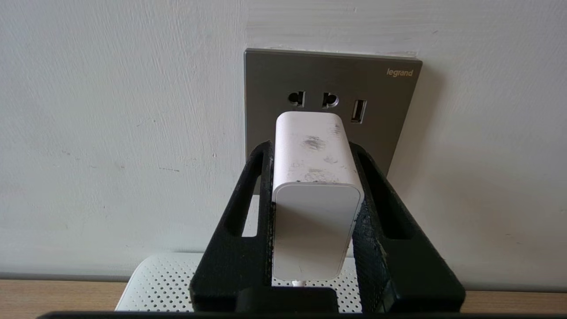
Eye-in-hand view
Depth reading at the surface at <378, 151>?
~160mm
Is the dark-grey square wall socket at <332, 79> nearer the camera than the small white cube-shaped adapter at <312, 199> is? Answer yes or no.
No
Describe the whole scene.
A black gripper holds a scuffed white power adapter in front of a grey socket on a pale wall. A white object with a perforated top sits below, on a wood-coloured surface.
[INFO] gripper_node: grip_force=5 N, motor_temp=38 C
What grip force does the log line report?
5 N
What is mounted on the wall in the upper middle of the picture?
A grey wall socket
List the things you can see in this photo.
A white power adapter, a black gripper, a grey wall socket, a white perforated object and a pale wall are in view.
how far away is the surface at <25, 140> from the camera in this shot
~168mm
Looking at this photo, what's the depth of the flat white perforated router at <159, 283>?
~201mm
